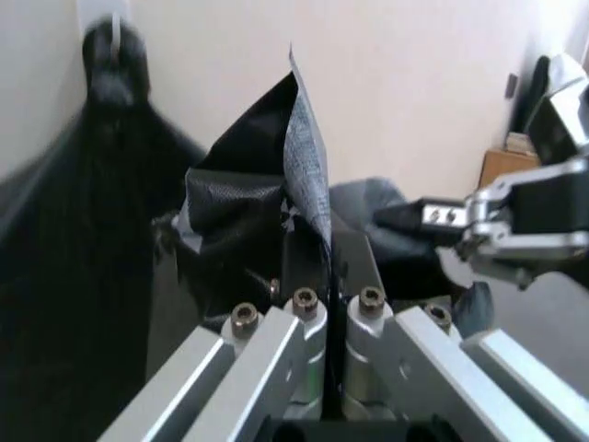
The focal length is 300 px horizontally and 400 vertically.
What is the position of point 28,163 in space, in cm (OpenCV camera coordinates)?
(-25.0, -4.2, 27.9)

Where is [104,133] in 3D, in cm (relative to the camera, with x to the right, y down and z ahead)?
(-18.7, -6.6, 29.4)

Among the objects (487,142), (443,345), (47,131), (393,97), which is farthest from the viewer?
(487,142)

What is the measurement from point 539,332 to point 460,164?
81.9cm

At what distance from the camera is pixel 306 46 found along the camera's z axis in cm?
51.8

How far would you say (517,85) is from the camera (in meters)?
1.340

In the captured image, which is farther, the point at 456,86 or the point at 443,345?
the point at 456,86

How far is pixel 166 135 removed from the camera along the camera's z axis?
1.135 ft

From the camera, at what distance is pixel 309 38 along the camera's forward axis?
0.519 meters

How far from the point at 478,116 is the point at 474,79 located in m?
0.161

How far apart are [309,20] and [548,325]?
1.835ft

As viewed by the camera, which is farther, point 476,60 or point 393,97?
point 476,60

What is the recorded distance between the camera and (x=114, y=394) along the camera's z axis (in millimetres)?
361

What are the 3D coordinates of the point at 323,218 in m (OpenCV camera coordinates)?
(0.012, -0.001, 0.118)

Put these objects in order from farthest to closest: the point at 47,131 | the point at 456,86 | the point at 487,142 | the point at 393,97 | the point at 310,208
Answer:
the point at 487,142 > the point at 456,86 > the point at 393,97 > the point at 47,131 > the point at 310,208

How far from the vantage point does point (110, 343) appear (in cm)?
34.3

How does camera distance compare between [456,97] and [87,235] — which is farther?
[456,97]

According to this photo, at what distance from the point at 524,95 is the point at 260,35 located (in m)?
1.497

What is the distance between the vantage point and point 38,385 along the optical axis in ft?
0.954

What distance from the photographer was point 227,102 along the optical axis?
17.15 inches

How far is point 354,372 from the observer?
0.092 m

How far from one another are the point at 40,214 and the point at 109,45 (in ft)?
0.471

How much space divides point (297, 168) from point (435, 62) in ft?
3.016
